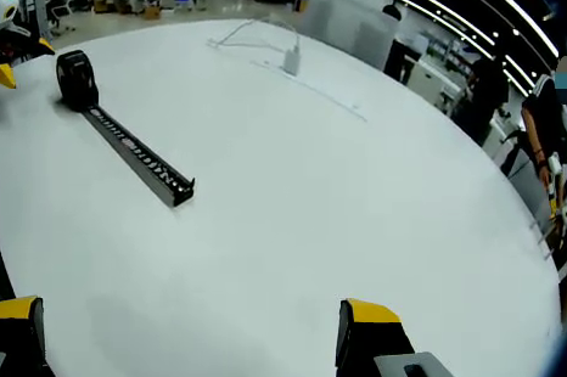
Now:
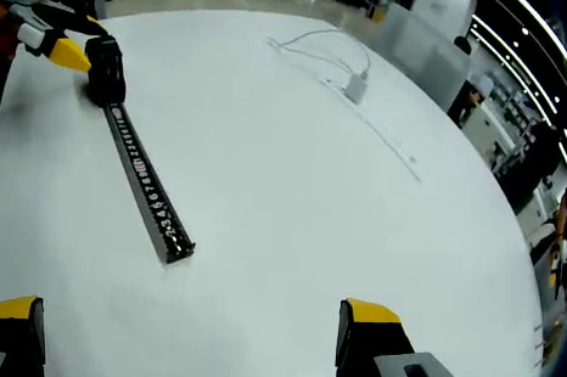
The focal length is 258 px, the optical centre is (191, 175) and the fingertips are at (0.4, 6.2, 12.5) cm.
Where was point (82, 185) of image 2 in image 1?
[79, 168]
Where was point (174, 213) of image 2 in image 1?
[168, 166]
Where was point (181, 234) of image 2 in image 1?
[179, 179]
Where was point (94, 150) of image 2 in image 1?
[80, 142]
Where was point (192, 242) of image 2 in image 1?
[190, 181]
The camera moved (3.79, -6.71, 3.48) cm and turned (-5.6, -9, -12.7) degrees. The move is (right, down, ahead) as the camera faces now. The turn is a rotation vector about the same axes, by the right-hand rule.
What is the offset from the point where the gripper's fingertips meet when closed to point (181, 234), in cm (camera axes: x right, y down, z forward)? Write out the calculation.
Same point in image 1: (179, 179)
Lens distortion: small
Corrected for the turn = (179, 179) rotated by (5.6, 9, 12.7) degrees = (222, 156)
Disparity in y = 156 − 234 = -78 px
Pixels from centre = 156 − 175 = -19 px
Depth = (focal length × move down − pixels from centre × move ahead) ÷ disparity = (258 × (-6.71) − (-19) × 3.48) ÷ (-78) = (-1731.18 − (-66.12)) ÷ (-78) = -1665.06 ÷ (-78) = 21.3 cm
Right of the camera = (x − centre x) × depth ÷ focal length = (181 − 191) × 21.3 ÷ 258 = -0.8 cm
Down from the camera = (y − centre y) × depth ÷ focal length = (234 − 175) × 21.3 ÷ 258 = 4.9 cm
From the fingertips = (right, down, depth) − fingertips = (-0.8, 4.9, 21.3) − (0.4, 6.2, 12.5) = (-1.2, -1.3, 8.8) cm
Between the fingers? no
